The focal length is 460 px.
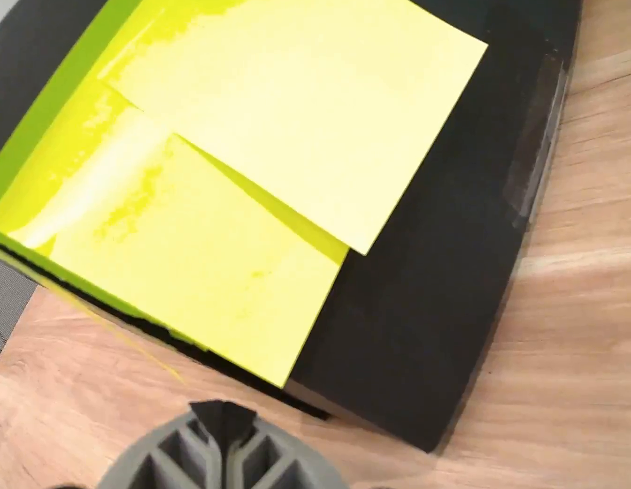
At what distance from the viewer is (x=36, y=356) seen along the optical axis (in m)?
0.51

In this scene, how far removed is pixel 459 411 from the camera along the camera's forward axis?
13.9 centimetres

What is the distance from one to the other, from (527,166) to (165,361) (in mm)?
224

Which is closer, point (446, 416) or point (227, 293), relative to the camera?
point (227, 293)

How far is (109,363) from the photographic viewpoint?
0.34 metres

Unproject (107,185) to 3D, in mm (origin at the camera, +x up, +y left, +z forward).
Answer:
(15, 47, 100)

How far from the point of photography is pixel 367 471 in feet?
0.48

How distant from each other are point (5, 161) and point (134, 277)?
0.04 metres

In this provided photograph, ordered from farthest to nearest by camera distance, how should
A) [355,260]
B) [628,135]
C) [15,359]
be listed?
1. [15,359]
2. [628,135]
3. [355,260]

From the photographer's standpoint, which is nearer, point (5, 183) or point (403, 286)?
point (5, 183)

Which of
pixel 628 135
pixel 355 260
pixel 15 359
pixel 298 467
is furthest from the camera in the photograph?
pixel 15 359

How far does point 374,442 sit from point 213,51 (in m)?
0.13

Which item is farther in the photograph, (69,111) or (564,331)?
(564,331)

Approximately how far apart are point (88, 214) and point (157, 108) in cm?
3.1

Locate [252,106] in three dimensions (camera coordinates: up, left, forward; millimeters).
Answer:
(34, 15, 113)

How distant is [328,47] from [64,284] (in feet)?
0.29

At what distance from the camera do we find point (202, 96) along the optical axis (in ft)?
0.37

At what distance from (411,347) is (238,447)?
56 mm

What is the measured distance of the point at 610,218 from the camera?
143 millimetres

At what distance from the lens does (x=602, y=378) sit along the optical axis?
0.12 meters

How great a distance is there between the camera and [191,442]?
3.68 inches

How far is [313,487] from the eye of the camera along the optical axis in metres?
0.08

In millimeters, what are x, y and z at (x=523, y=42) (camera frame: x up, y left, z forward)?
(69, -72, 161)
